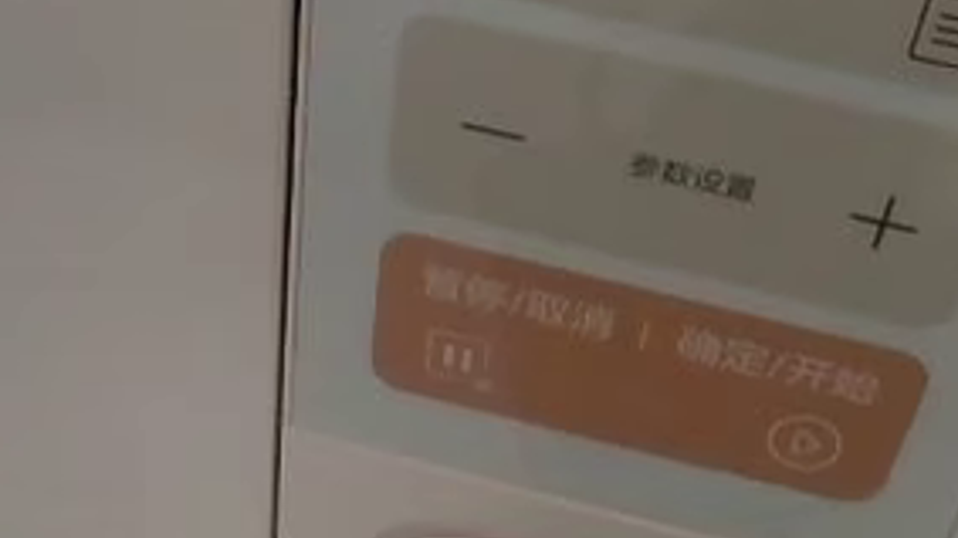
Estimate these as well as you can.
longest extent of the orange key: 5.8 cm
